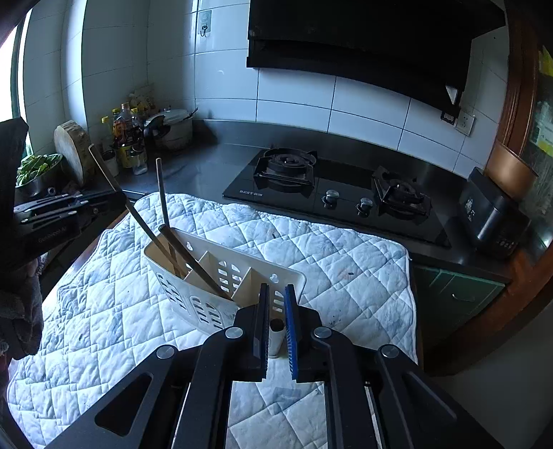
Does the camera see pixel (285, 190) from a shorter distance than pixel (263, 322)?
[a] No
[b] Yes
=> [a] No
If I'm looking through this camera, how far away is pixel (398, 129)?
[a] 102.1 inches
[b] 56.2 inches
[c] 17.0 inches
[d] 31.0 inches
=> [d] 31.0 inches
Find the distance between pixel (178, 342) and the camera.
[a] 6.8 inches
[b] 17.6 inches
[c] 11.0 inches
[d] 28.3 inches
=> [c] 11.0 inches
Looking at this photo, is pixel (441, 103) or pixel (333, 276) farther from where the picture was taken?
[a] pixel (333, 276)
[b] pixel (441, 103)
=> [b] pixel (441, 103)
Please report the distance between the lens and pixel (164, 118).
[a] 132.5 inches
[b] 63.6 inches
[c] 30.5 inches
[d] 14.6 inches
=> [c] 30.5 inches
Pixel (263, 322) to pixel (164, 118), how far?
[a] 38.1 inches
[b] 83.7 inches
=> [a] 38.1 inches
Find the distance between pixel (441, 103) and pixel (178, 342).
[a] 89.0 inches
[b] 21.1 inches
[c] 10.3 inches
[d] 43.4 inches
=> [d] 43.4 inches
